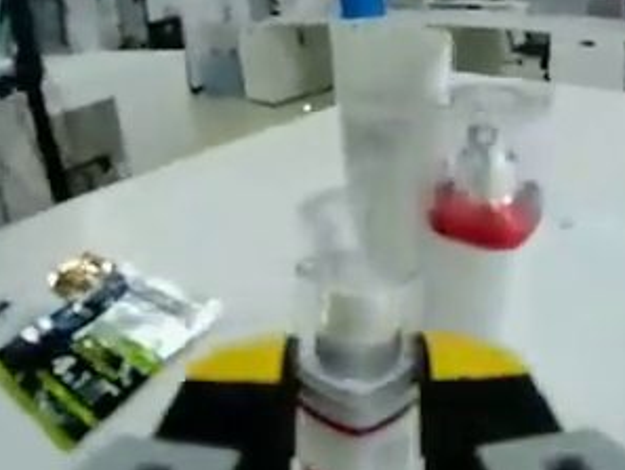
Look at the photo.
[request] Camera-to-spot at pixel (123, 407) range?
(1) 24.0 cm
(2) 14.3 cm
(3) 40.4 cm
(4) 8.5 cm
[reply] 1
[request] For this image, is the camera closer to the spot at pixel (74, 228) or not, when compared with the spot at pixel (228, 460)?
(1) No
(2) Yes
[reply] 1
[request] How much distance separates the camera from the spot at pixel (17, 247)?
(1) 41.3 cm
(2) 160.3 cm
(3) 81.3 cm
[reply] 1
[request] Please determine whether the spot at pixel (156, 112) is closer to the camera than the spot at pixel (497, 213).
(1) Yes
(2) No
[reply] 2
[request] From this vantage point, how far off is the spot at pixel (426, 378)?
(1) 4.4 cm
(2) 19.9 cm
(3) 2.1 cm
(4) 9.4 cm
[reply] 4
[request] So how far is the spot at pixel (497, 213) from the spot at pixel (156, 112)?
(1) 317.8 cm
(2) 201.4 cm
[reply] 2
